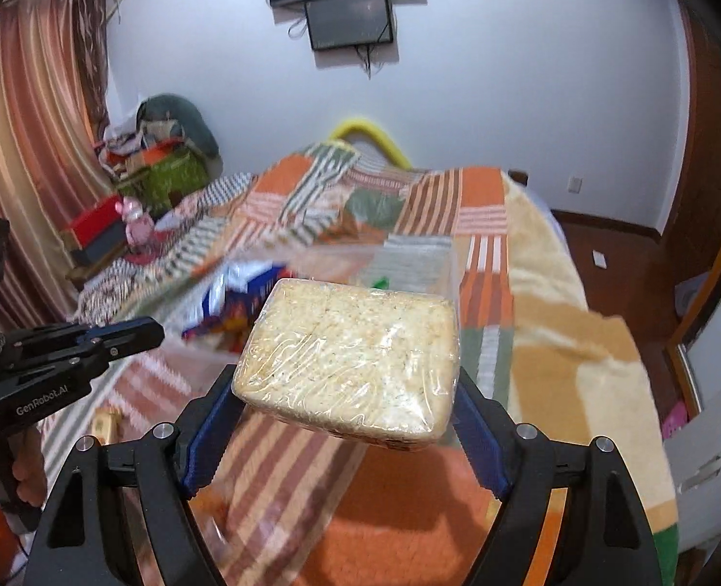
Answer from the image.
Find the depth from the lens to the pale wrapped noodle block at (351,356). I'd say 9.5 cm.
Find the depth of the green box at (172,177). I'd say 132.5 cm.
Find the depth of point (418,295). I'd say 10.9 cm.
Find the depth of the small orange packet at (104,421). I'd say 21.8 cm.
